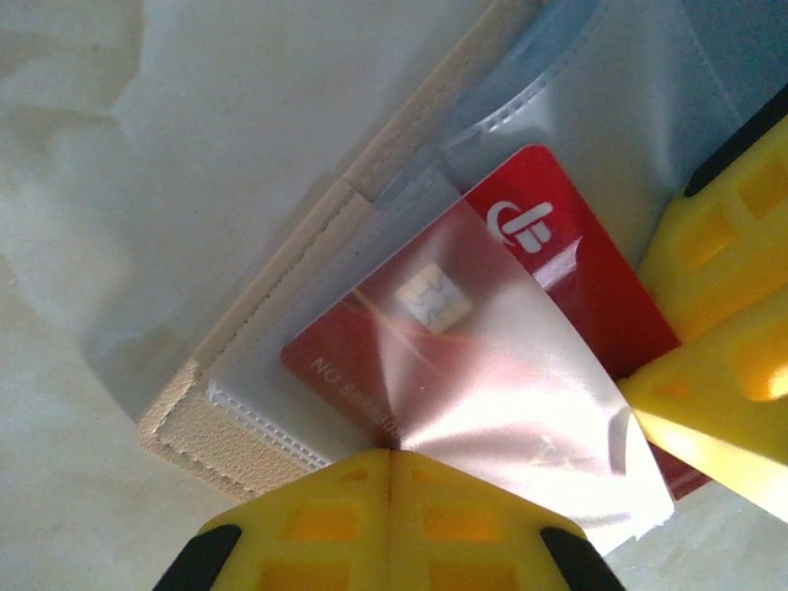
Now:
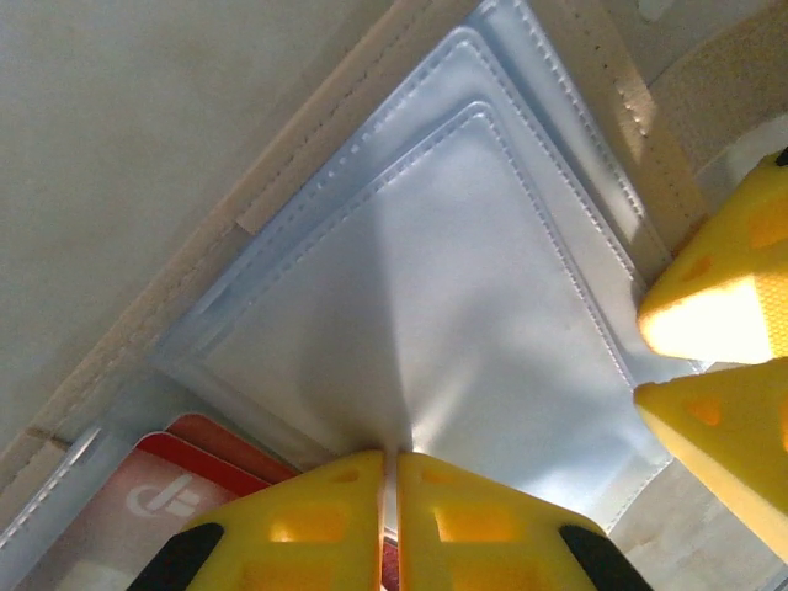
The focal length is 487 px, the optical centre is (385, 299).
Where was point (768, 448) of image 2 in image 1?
moved
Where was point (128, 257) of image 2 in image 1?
[367, 99]
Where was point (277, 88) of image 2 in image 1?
out of view
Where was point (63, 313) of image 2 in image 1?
[312, 151]
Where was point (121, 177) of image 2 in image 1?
[367, 23]
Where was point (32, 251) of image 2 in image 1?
[295, 90]
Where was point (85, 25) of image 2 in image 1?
out of view
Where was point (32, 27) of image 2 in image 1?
out of view
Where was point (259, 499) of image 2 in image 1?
on the gripper
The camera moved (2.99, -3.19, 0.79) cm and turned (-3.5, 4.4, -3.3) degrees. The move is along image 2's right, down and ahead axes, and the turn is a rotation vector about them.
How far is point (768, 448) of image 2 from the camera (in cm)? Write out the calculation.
Same point in image 1: it moved, so can't triangulate
Depth ≈ 6.3 cm
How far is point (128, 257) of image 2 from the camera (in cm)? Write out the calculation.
Same point in image 1: (367, 99)
Lens distortion: small
With the camera's turn undone = (367, 99) rotated by (3.5, -4.4, 3.3) degrees = (341, 60)
Shift in x = 341 − 128 = 213 px
Pixels from centre = 341 − 385 = -44 px
Depth = (focal length × move right − pixels from centre × move ahead) / shift = (487 × 2.99 − (-44) × 0.79) / 213 = (1456.13 − (-34.76)) / 213 = 1490.89 / 213 = 7.0 cm
